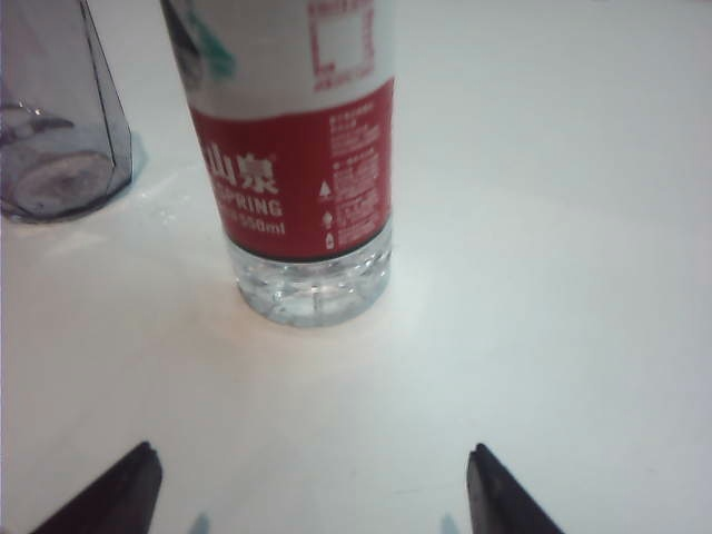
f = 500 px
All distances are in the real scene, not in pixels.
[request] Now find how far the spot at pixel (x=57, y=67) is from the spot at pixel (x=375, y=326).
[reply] A straight line from the spot at pixel (x=375, y=326) to the spot at pixel (x=57, y=67) would be 16.4cm long.
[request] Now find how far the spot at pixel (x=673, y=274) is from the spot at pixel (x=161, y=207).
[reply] A straight line from the spot at pixel (x=161, y=207) to the spot at pixel (x=673, y=274) would be 23.2cm long.
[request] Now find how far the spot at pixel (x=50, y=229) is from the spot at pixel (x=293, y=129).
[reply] A straight line from the spot at pixel (x=293, y=129) to the spot at pixel (x=50, y=229) would be 16.7cm long.
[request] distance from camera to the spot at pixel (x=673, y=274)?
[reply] In camera coordinates, the spot at pixel (x=673, y=274) has a depth of 21.1cm.
